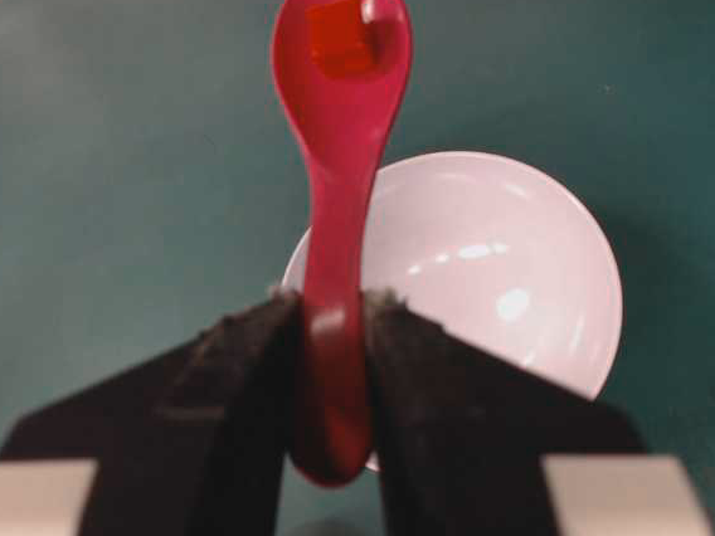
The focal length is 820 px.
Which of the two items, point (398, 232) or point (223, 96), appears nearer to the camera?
point (398, 232)

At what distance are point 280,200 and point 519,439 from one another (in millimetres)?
412

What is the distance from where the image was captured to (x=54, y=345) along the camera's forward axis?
49.3 cm

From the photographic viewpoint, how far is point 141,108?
544 millimetres

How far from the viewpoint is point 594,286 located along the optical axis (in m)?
0.35

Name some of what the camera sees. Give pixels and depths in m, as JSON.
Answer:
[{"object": "red block", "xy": [341, 35], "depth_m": 0.159}, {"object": "magenta-pink spoon", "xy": [334, 203], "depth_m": 0.154}, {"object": "white bowl", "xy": [509, 267], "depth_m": 0.402}]

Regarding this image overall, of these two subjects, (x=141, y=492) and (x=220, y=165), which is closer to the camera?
(x=141, y=492)

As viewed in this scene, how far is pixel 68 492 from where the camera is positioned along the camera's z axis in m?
0.08

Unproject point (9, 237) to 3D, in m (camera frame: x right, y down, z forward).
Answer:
(-0.230, -0.020, 0.536)

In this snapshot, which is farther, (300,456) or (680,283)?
(680,283)

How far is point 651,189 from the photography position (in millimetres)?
420

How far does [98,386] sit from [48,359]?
16.76 inches

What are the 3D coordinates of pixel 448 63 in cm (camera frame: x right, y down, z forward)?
(5.4, -12.1, 48.5)

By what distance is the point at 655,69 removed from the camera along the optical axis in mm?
444

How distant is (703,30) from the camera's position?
445 millimetres

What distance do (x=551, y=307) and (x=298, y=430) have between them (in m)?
0.27

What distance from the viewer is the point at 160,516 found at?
0.248 ft

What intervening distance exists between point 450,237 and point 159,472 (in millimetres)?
343
